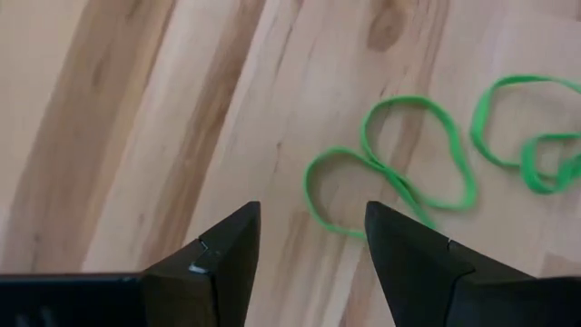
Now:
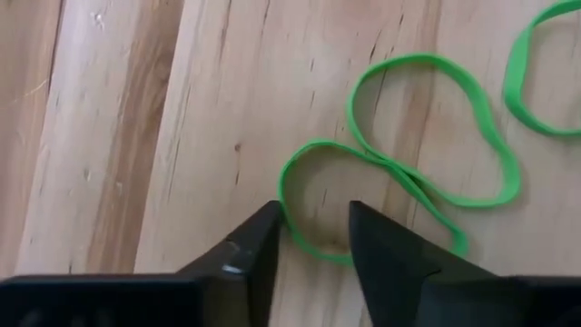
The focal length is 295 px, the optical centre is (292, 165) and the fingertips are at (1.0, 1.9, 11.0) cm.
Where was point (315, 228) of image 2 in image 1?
[328, 211]
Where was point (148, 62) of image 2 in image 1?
[221, 76]
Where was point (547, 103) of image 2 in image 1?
[500, 143]
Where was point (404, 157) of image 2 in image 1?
[397, 168]
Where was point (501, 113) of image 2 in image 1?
[468, 146]
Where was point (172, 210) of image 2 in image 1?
[224, 184]
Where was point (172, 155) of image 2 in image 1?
[230, 144]
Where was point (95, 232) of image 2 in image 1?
[164, 193]
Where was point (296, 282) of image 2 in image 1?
[310, 245]
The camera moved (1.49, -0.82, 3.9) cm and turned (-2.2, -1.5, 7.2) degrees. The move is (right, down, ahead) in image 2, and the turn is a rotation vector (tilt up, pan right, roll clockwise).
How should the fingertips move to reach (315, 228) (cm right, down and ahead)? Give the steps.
In image 1: (328, 211)
Lens distortion: small
Without the rotation = (328, 211) rotated by (2.2, 1.5, -7.2) degrees = (340, 194)
Parallax in y = 194 − 228 = -34 px
Pixels from centre = 194 − 165 = 29 px
Depth = (focal length × move down − pixels from centre × move ahead) / parallax = (295 × (-0.82) − 29 × 3.9) / (-34) = (-241.9 − 113.1) / (-34) = -355 / (-34) = 10.4 cm
Right of the camera = (x − centre x) × depth / focal length = (315 − 292) × 10.4 / 295 = 0.8 cm
Down from the camera = (y − centre y) × depth / focal length = (228 − 165) × 10.4 / 295 = 2.2 cm
Offset = (right, down, depth) − fingertips = (0.8, 2.2, 10.4) − (1.0, 1.9, 11.0) = (-0.2, 0.3, -0.6) cm
Between the fingers? yes
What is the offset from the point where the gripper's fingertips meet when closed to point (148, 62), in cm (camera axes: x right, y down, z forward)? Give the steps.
In image 1: (221, 76)
Lens distortion: small
Without the rotation = (221, 76) rotated by (2.2, 1.5, -7.2) degrees = (217, 73)
Parallax in x = 217 − 148 = 69 px
Pixels from centre = 217 − 292 = -75 px
Depth = (focal length × move right − pixels from centre × move ahead) / parallax = (295 × 1.49 − (-75) × 3.9) / 69 = (439.55 − (-292.5)) / 69 = 732.05 / 69 = 10.6 cm
Right of the camera = (x − centre x) × depth / focal length = (148 − 292) × 10.6 / 295 = -5.2 cm
Down from the camera = (y − centre y) × depth / focal length = (62 − 165) × 10.6 / 295 = -3.7 cm
Offset = (right, down, depth) − fingertips = (-5.2, -3.7, 10.6) − (1.0, 1.9, 11.0) = (-6.2, -5.6, -0.4) cm
Between the fingers? no
